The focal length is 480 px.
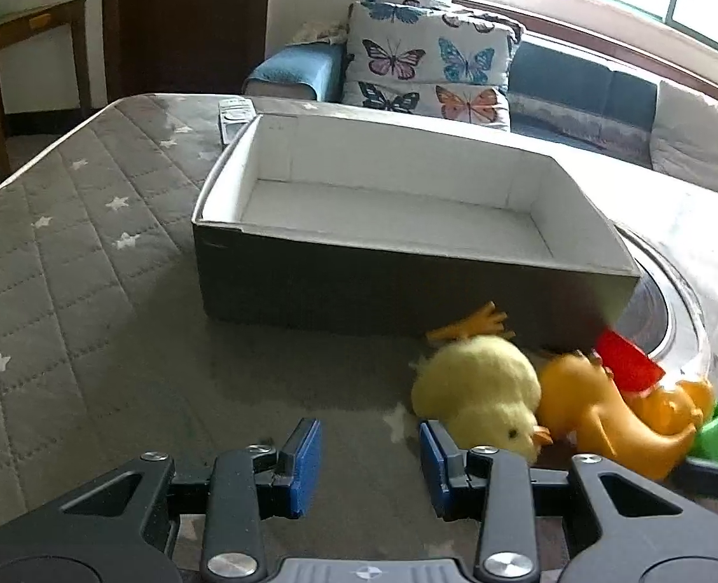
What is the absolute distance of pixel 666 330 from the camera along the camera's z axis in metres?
0.348

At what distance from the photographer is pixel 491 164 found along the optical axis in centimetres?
41.9

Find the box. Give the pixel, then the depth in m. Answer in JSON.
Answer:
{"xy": [413, 282], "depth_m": 0.265}

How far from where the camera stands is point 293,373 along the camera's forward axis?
0.270 meters

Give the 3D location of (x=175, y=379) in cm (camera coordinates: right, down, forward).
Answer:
(-10.6, 5.0, 25.6)

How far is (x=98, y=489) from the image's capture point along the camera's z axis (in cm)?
7.5

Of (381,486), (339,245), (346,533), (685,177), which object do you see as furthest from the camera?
(685,177)

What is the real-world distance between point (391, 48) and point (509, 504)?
5.603ft

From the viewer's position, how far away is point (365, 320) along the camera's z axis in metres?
0.287

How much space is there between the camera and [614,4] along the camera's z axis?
2.005 metres

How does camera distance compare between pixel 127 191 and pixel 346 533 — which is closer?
pixel 346 533

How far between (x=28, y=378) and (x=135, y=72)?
245.9cm

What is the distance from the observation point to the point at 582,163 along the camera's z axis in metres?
0.613

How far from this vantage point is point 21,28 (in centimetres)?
139.9

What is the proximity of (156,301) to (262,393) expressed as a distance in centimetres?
10.9

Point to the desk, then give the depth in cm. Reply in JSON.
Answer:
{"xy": [50, 314], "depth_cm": 28.1}

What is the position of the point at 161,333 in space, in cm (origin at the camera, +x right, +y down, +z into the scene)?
(-12.5, 2.5, 28.1)

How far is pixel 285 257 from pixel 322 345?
0.065 metres

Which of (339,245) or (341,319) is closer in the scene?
(339,245)
